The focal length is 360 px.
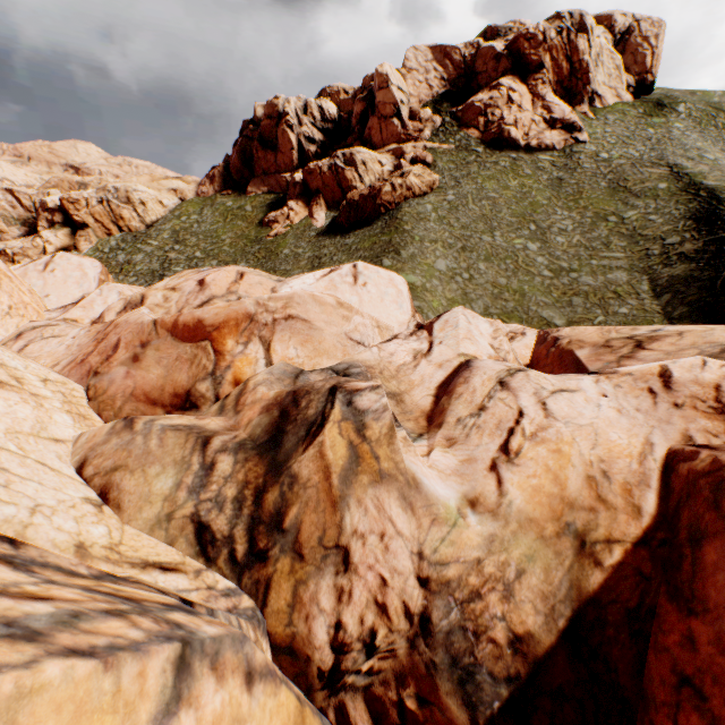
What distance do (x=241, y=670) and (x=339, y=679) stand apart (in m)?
3.73

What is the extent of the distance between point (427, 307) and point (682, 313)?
1661cm

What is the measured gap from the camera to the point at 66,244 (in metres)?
45.3

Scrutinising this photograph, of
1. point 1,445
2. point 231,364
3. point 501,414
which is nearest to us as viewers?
point 1,445

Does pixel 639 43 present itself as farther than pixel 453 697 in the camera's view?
Yes

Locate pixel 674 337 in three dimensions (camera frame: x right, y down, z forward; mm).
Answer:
(9147, -747, 10625)

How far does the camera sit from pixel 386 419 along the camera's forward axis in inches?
267

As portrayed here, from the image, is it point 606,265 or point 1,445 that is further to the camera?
point 606,265

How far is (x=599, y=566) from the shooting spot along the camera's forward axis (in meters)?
5.74

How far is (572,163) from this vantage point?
41562mm

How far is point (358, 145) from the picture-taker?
4931cm

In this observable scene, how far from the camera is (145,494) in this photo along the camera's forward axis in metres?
6.47

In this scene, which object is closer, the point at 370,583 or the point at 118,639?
the point at 118,639

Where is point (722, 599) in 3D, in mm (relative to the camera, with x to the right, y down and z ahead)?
(4399, 2903, 4434)

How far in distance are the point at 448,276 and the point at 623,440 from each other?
2472cm

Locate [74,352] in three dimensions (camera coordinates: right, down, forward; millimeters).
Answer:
(-8997, -300, 11312)

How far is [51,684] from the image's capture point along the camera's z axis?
157 centimetres

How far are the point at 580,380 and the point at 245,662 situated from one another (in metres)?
8.58

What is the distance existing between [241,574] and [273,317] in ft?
19.6

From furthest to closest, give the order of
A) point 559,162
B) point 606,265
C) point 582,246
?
point 559,162 > point 582,246 > point 606,265

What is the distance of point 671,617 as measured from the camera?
5.07 m

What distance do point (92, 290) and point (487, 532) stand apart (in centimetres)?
2040

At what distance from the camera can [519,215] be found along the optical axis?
35781mm
